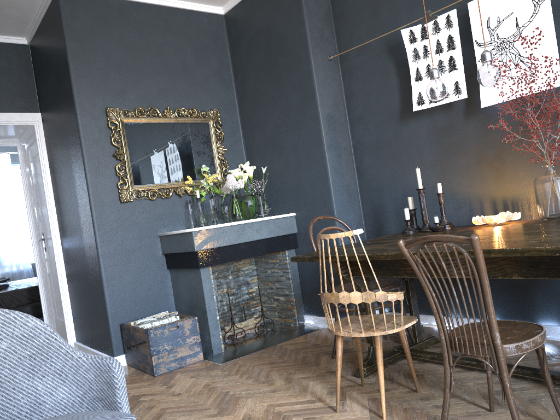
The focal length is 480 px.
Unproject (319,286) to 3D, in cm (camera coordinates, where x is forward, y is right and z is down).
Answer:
(403, 33, 57)

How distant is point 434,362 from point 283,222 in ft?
5.76

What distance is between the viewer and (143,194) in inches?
156

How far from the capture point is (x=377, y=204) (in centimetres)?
382

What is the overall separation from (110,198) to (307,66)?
6.14 feet

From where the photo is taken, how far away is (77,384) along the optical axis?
1667 mm

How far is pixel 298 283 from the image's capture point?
419 cm

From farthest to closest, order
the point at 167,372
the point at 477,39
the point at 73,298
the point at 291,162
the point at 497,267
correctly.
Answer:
1. the point at 73,298
2. the point at 291,162
3. the point at 167,372
4. the point at 477,39
5. the point at 497,267

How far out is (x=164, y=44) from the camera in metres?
4.24

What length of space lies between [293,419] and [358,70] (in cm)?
265

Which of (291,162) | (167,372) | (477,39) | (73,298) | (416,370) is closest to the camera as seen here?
(416,370)

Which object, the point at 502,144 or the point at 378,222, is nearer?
the point at 502,144

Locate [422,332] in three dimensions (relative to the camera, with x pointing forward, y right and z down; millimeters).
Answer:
(3062, 900, 726)

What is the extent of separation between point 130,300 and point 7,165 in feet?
19.9

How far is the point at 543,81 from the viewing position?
2639mm

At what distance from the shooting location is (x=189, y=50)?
4382mm

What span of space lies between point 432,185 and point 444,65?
804mm

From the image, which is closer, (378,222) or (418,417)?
(418,417)

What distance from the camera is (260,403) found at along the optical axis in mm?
2565

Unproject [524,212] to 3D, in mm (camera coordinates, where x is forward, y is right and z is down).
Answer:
(2920, 1474, -32)

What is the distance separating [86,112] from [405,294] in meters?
2.81

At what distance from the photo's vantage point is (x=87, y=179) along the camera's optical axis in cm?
374

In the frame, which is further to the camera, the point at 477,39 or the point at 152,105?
the point at 152,105
